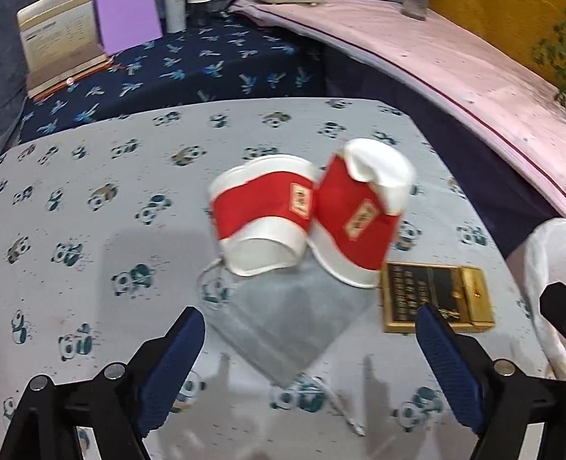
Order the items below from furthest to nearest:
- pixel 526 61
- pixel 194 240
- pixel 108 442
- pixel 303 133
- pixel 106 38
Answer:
pixel 526 61
pixel 106 38
pixel 303 133
pixel 194 240
pixel 108 442

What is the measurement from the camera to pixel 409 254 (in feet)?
0.783

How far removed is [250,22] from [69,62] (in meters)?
0.517

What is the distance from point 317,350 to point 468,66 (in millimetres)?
649

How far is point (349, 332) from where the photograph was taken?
0.650ft

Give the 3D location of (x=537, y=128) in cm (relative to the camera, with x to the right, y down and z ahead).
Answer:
(43.5, -17.5, 36.3)

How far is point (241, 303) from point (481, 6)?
1.176m

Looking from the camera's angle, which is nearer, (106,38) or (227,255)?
(227,255)

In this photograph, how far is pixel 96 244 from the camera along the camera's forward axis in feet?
0.768

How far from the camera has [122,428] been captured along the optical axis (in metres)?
0.051

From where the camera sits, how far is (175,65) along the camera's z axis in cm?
53.1

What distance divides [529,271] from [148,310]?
33.0 cm

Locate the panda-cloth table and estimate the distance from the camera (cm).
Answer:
(59,209), 25.8 cm

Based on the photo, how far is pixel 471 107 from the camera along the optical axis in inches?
14.00

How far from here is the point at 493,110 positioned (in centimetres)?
34.2

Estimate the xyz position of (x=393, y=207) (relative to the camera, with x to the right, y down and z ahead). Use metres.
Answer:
(0.064, -0.013, 0.168)

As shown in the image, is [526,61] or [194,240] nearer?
[194,240]

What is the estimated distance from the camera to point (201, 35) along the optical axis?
660 millimetres
